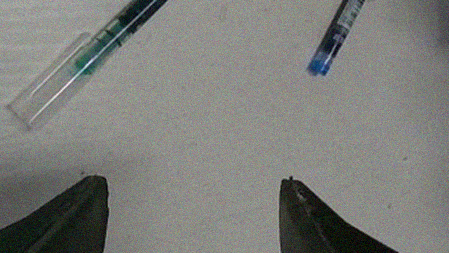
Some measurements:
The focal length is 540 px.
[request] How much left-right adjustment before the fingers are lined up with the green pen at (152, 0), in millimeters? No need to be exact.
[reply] left by 20mm
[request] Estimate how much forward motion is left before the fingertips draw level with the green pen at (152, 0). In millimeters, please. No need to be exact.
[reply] 106mm
